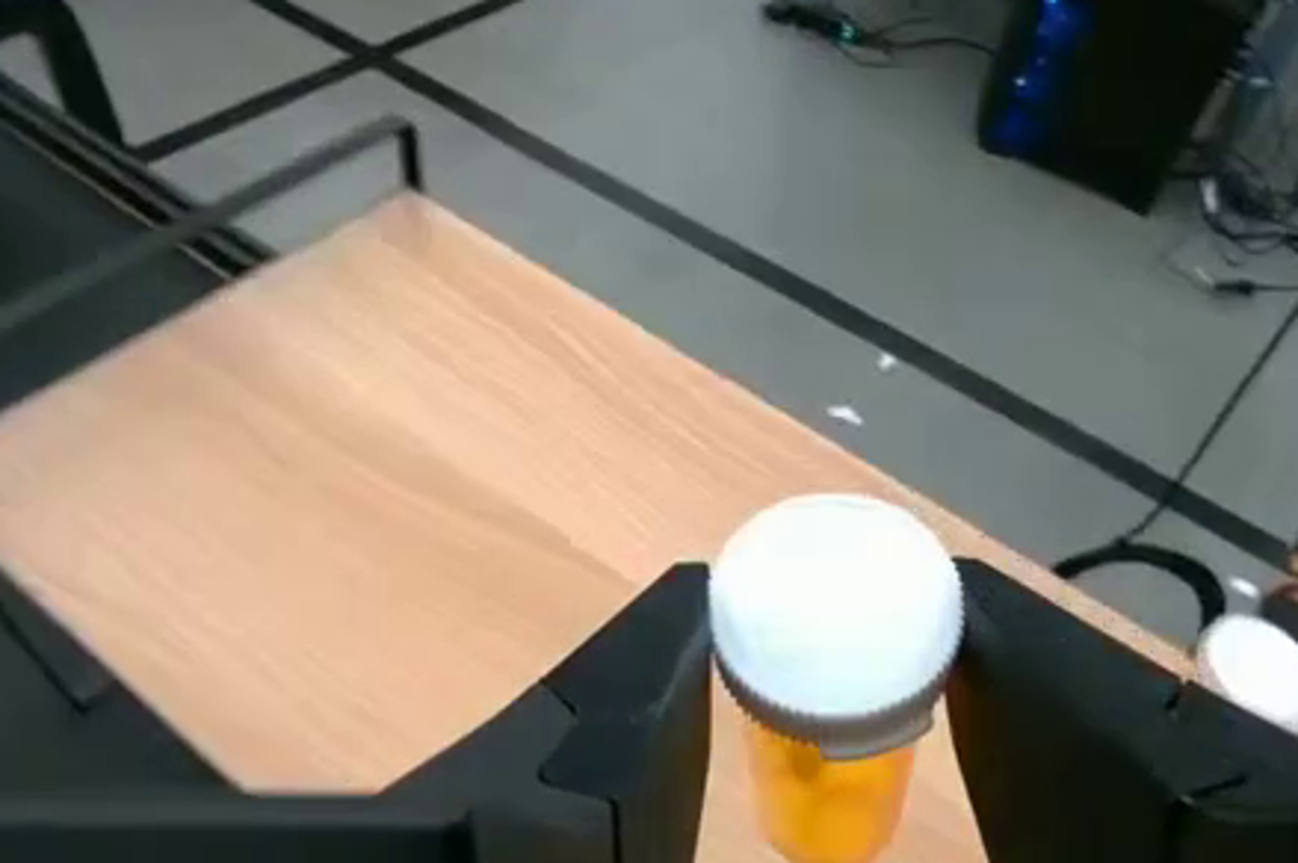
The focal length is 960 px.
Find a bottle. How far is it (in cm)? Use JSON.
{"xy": [832, 571], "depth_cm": 9.5}
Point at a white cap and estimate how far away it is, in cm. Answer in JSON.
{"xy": [1252, 663], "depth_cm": 22.4}
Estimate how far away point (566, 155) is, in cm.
210.5
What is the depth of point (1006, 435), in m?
1.747
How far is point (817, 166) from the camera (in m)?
2.217
